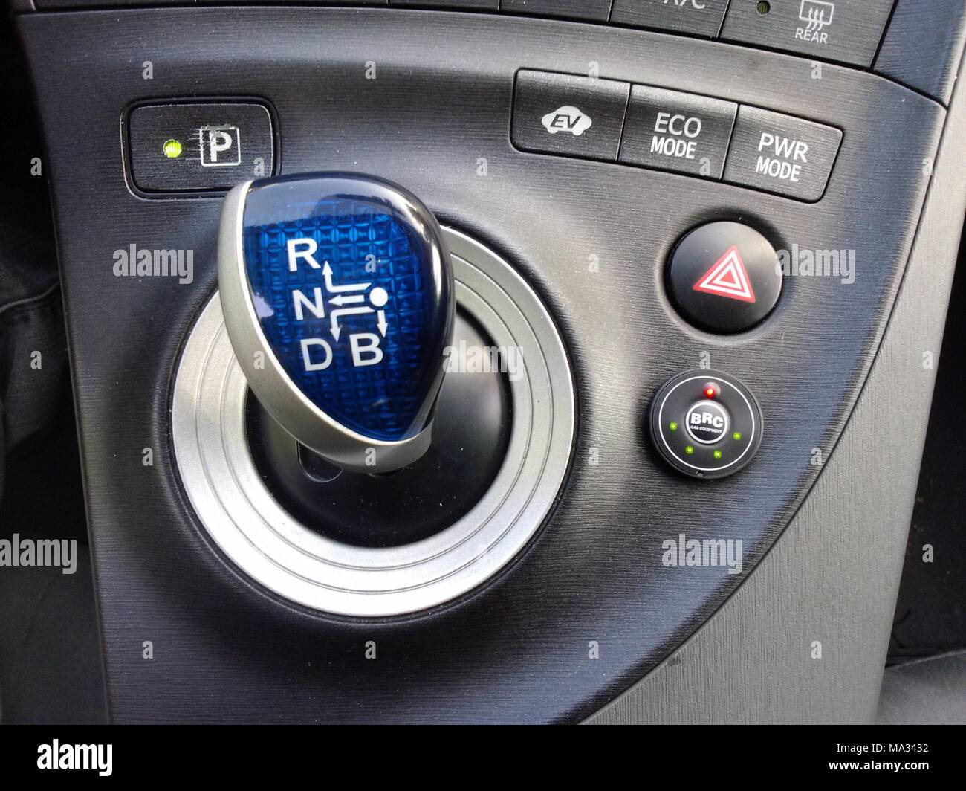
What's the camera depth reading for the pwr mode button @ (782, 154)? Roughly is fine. 304 mm
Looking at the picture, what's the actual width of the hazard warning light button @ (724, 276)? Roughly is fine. 27 mm
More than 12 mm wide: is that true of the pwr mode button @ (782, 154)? yes
